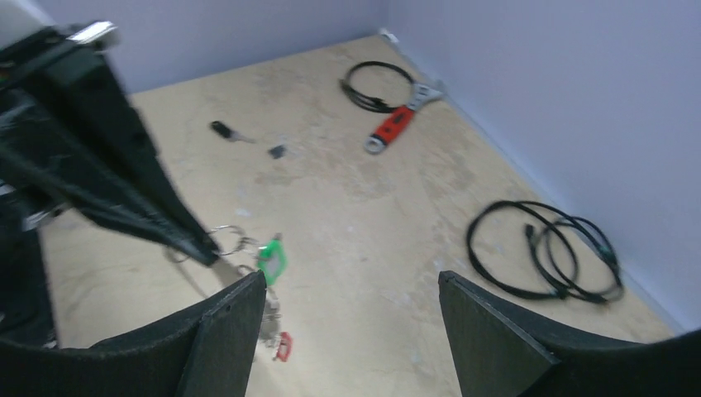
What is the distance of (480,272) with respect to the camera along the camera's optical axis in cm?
51.8

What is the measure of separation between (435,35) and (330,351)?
2.093 feet

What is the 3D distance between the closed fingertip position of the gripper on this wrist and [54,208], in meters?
0.179

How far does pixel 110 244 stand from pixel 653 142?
748 millimetres

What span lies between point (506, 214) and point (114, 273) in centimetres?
58.0

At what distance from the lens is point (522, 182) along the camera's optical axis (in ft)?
2.080

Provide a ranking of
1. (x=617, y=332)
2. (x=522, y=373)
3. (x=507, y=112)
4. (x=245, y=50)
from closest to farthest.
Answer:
(x=522, y=373), (x=617, y=332), (x=507, y=112), (x=245, y=50)

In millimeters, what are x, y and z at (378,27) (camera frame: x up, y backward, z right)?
(428, -870, 51)

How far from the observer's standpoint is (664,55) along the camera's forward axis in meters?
0.436

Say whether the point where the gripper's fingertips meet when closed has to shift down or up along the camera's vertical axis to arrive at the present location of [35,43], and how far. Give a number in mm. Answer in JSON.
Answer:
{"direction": "up", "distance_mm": 94}

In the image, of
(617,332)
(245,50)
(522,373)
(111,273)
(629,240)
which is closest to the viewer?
(522,373)

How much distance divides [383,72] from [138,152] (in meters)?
0.655

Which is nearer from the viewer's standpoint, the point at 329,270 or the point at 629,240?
the point at 329,270

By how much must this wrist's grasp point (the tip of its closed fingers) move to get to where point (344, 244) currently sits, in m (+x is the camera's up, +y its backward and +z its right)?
(-0.033, -0.376, -0.017)

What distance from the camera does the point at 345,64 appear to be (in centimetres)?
76.4

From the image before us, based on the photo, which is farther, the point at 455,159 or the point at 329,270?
the point at 455,159

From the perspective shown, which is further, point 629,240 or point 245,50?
point 245,50

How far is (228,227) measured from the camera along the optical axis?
517mm

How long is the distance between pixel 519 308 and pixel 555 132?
59.2 centimetres

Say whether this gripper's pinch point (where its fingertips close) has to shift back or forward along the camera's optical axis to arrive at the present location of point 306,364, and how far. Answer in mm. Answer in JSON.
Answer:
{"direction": "forward", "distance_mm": 280}

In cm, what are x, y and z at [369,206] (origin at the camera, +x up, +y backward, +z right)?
(-0.5, -56.6, 1.9)

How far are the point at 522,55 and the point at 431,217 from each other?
0.311m

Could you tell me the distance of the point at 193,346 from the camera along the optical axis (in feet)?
0.259

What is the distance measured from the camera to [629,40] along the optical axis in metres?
0.460

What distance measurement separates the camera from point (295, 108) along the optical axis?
0.669 m

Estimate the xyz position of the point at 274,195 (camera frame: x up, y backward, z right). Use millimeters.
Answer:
(12, -557, -128)

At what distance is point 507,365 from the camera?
80 millimetres
